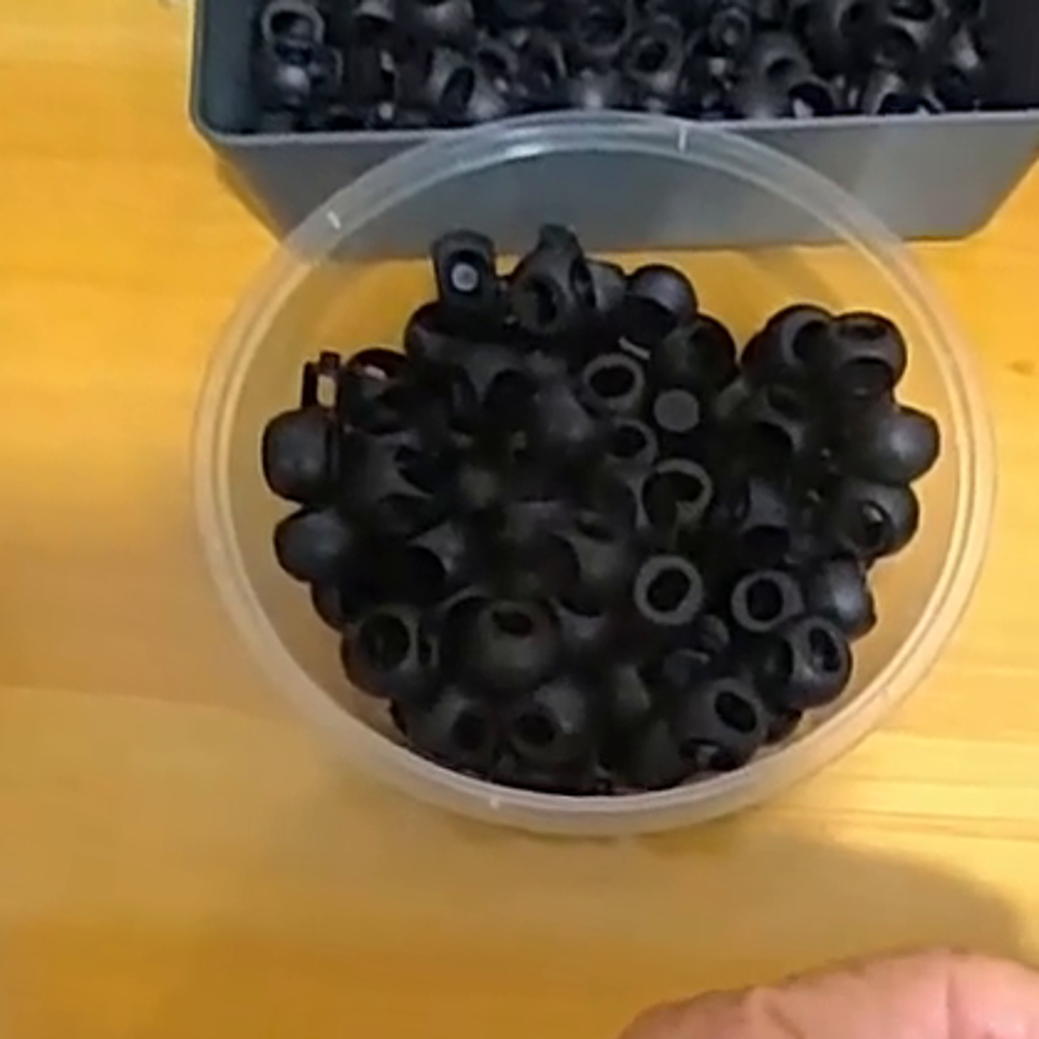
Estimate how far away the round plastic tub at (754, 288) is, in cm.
30.2
